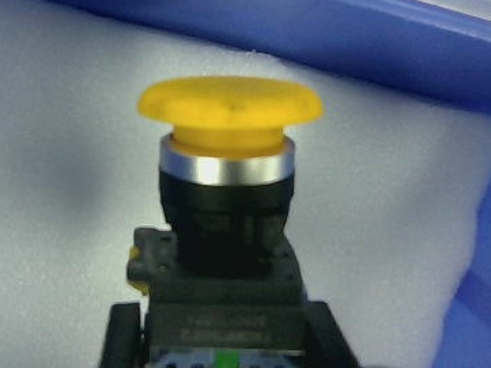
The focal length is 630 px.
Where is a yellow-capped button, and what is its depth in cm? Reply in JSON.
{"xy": [237, 117], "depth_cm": 13.3}
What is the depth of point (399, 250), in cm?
20.6
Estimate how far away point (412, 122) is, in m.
0.198
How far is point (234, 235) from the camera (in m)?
0.136
